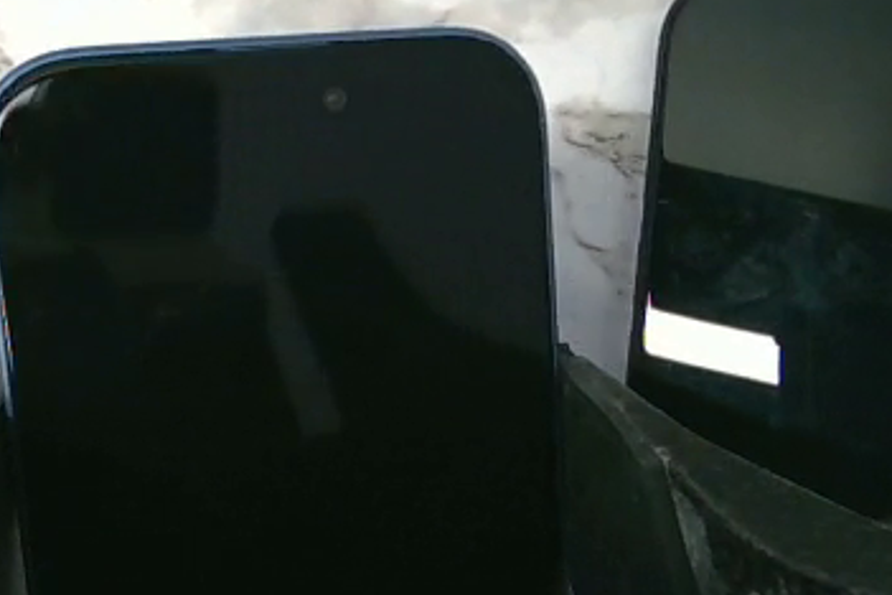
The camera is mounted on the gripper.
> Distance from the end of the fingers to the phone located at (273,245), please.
Roughly 3.3 cm.
